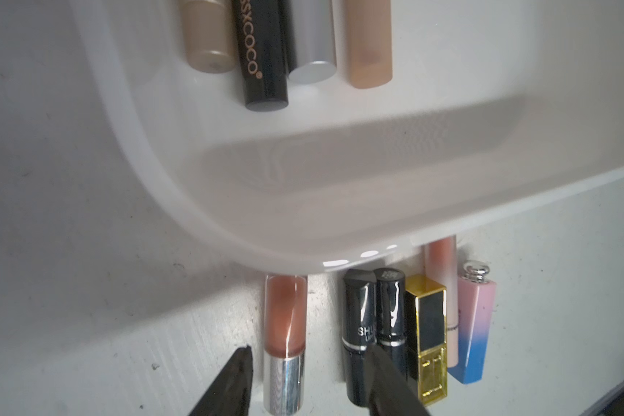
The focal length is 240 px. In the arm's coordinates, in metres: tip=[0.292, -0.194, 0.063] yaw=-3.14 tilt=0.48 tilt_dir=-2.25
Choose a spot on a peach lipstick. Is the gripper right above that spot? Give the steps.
Peach lipstick: pixel (285, 319)
Spot straight below the gripper: (277, 311)
Gap right in the picture ≈ 0.004 m
Gap up in the picture ≈ -0.004 m
Picture right, in the arm's axes = (cos(yaw), sin(yaw)) = (cos(-3.14), sin(-3.14)) = (-1.000, -0.002)
Picture up, in the arm's axes = (-sin(yaw), cos(yaw)) = (0.002, -1.000)
Move = gap right × picture right + gap up × picture up = 0.004 × (-1.000, -0.002) + (-0.004) × (0.002, -1.000) = (-0.004, 0.004) m
Target = tip + move = (0.292, -0.194) + (-0.004, 0.004) = (0.288, -0.190) m
Length of the move = √((-0.004)² + 0.004²) = 0.006 m
Lined up (within 0.02 m)? 0.006 < 0.02, so yes
